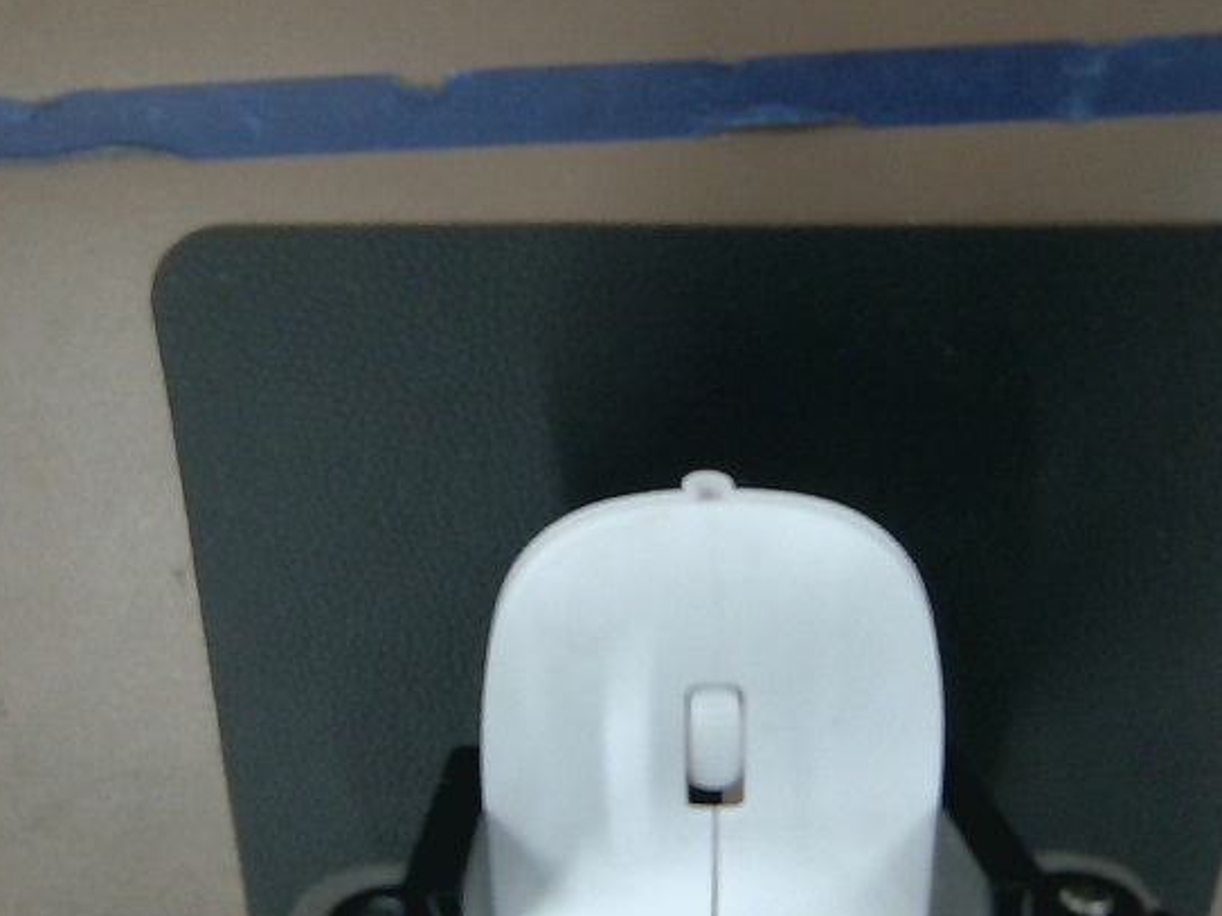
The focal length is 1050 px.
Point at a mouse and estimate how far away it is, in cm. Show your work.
Location: (714, 678)
Opposite edges: (482, 715), (941, 715)
Span in the image = 941 - 482 = 459 px
Actual span: about 5.8 cm
Distance from the camera = focal length * actual span / span in the image = 1050 * 5.8 / 459 = 13.3 cm
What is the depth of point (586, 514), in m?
0.131
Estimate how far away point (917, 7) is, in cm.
13.4
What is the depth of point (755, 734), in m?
0.131
